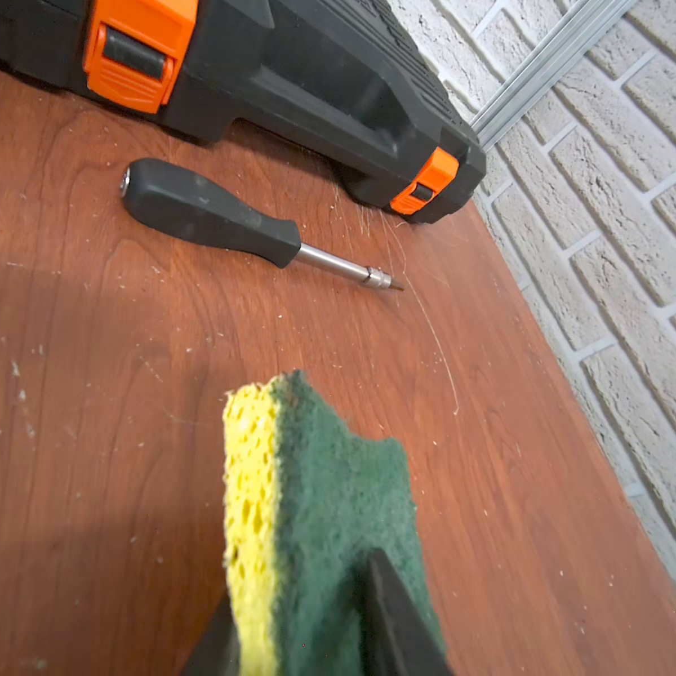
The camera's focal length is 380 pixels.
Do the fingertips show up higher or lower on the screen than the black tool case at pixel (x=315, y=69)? Lower.
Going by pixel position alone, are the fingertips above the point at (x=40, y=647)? Yes.
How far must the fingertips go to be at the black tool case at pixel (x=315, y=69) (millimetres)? 258 millimetres.
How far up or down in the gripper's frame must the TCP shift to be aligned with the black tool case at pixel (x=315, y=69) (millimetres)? Up 127 millimetres.
